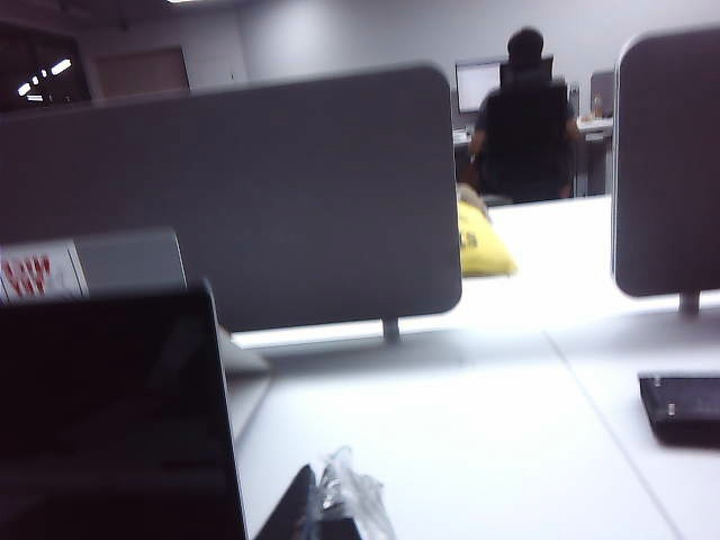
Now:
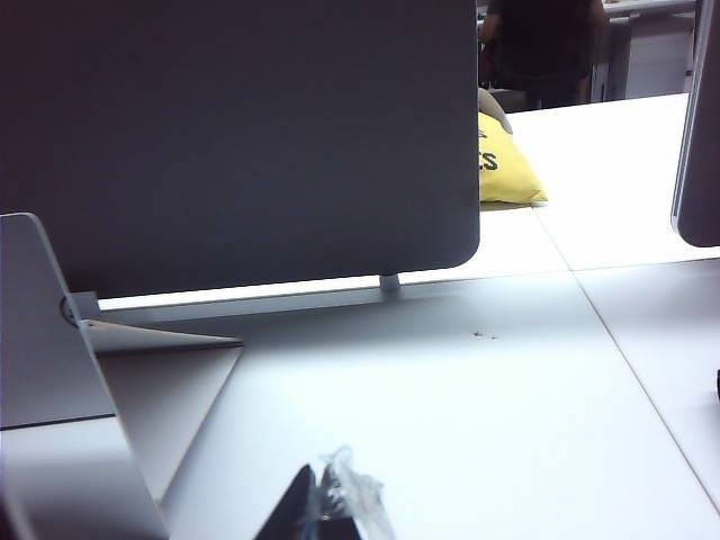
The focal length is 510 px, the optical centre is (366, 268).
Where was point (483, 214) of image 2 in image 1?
[465, 279]
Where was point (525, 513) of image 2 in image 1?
[493, 470]
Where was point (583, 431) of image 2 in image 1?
[538, 421]
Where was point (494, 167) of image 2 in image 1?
[475, 244]
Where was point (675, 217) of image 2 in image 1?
[613, 274]
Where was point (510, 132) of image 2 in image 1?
[490, 221]
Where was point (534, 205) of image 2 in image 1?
[509, 274]
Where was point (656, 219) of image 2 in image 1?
[607, 284]
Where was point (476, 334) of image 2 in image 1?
[458, 364]
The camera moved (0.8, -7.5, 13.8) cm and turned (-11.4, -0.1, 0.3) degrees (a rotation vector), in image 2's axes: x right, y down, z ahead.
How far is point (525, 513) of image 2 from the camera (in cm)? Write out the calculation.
In image 1: (493, 470)
Lens distortion: small
Without the rotation = (493, 470) rotated by (11.4, 0.1, -0.3) degrees = (488, 359)
Disparity in y = 359 - 513 = -154 px
Pixels from centre = 359 - 268 = 91 px
Depth = (focal length · move down - pixels from centre · move ahead) / disparity = (510 · (-7.5) - 91 · 13.8) / (-154) = (-3825 - 1255.8) / (-154) = -5080.8 / (-154) = 33.0 cm
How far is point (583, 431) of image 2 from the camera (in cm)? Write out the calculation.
In image 1: (538, 421)
Lens distortion: small
Without the rotation = (538, 421) rotated by (11.4, 0.1, -0.3) degrees = (533, 315)
Disparity in y = 315 - 431 = -116 px
Pixels from centre = 315 - 268 = 47 px
Depth = (focal length · move down - pixels from centre · move ahead) / disparity = (510 · (-7.5) - 47 · 13.8) / (-116) = (-3825 - 648.6) / (-116) = -4473.6 / (-116) = 38.6 cm
